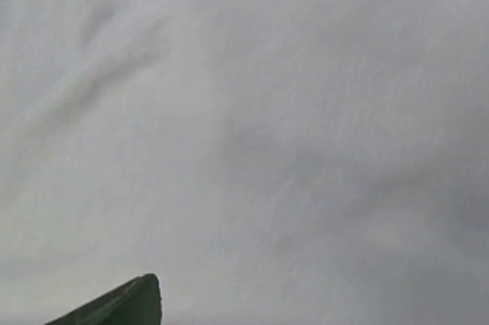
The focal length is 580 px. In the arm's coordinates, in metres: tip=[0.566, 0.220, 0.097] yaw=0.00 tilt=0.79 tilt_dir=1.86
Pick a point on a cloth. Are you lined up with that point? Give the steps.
Cloth: at (330, 91)
Where the gripper would land if lowered straight down: (384, 240)
Offset right in the picture ≈ -0.020 m
Offset up in the picture ≈ 0.056 m
Picture right, in the arm's axes = (cos(yaw), sin(yaw)) = (cos(0.00), sin(0.00)) = (1.000, 0.000)
Picture up, in the arm's axes = (-sin(yaw), cos(yaw)) = (0.000, 1.000)
Move = offset right · picture right + offset up · picture up = -0.020 · (1.000, 0.000) + 0.056 · (0.000, 1.000) = (-0.020, 0.056) m
Goal = tip + move = (0.566, 0.220) + (-0.020, 0.056) = (0.546, 0.276) m
Length of the move = √((-0.020)² + 0.056²) = 0.059 m
Lined up (within 0.02 m)? 0.059 ≥ 0.02, so no
